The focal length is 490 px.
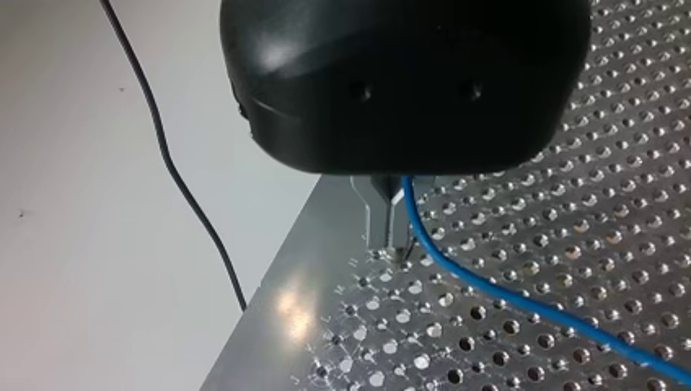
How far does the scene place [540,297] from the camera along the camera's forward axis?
0.299 meters

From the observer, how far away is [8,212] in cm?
117.6

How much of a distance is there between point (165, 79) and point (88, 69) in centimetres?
23.4

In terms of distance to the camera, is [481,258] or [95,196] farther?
[95,196]

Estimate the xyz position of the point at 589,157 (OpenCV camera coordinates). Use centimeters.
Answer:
(16.2, -3.7, 33.8)

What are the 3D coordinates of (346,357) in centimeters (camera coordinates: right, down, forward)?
(-0.3, 8.7, 29.4)

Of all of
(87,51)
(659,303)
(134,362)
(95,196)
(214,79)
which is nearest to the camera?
(659,303)

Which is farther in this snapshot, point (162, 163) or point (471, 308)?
point (162, 163)

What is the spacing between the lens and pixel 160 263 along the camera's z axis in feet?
3.545

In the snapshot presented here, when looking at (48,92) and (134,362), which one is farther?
(48,92)

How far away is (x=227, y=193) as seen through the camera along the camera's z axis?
1140 millimetres

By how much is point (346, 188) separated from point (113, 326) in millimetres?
878

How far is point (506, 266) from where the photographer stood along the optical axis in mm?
309

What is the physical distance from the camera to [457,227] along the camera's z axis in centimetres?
32.8

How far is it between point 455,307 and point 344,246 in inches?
3.15

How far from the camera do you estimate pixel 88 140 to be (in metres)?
1.244

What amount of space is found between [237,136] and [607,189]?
100.5 centimetres

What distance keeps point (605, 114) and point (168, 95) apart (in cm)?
116.3

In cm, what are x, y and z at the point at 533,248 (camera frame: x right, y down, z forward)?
(11.5, 2.4, 31.2)

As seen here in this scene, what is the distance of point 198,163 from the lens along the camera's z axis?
1.183 metres

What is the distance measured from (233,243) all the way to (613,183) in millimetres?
874

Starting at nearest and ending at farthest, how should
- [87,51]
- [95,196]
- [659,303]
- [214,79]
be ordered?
1. [659,303]
2. [95,196]
3. [214,79]
4. [87,51]

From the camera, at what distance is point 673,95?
1.158 ft
